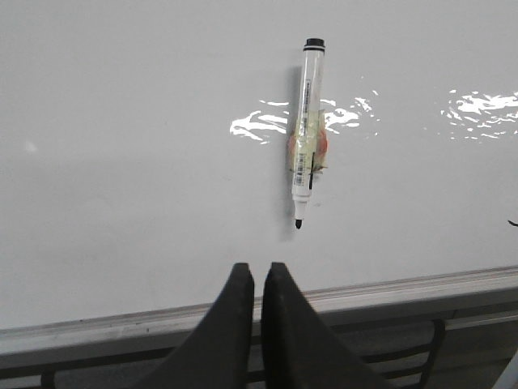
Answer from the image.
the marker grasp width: 1.6 cm.
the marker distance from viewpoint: 28.0 cm.
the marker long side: 13.4 cm.
